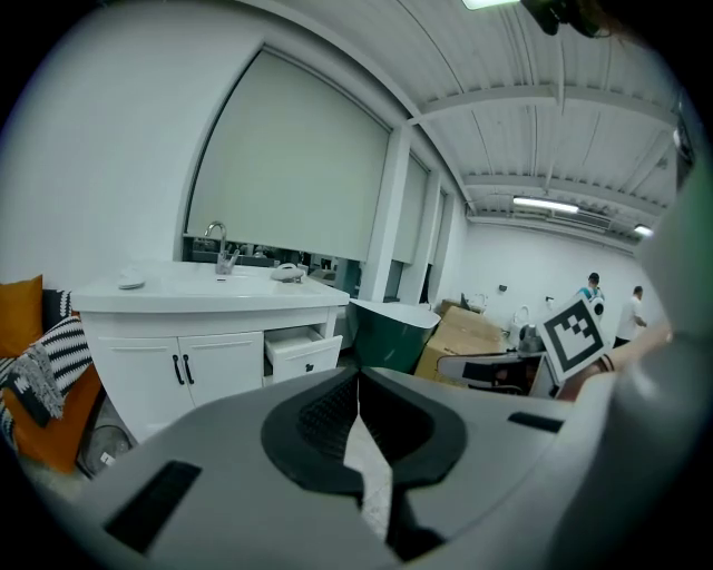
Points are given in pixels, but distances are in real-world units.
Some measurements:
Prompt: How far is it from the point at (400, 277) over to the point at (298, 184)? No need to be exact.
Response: 206 cm

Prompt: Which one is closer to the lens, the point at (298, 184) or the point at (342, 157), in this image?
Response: the point at (298, 184)

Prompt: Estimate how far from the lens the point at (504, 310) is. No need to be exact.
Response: 323 cm

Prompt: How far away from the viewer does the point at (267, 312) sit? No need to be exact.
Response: 58 cm

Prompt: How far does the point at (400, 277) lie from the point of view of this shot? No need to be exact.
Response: 272 cm

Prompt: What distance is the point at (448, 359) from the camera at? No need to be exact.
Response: 18 cm

